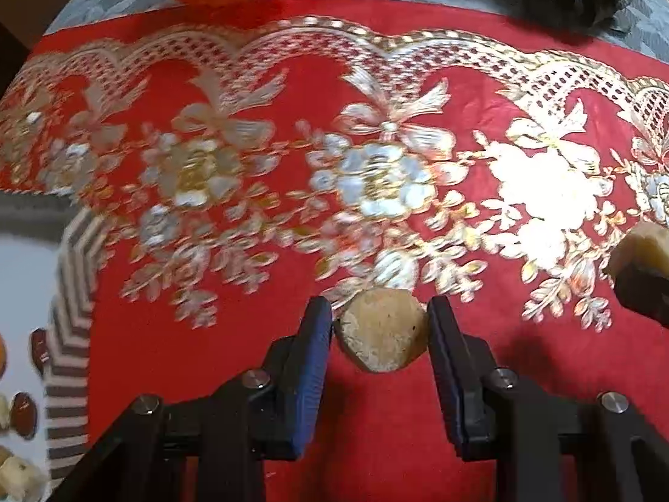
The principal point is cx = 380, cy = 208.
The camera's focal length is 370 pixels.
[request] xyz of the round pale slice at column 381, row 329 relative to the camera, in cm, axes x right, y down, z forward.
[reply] (0.1, 3.6, 11.0)
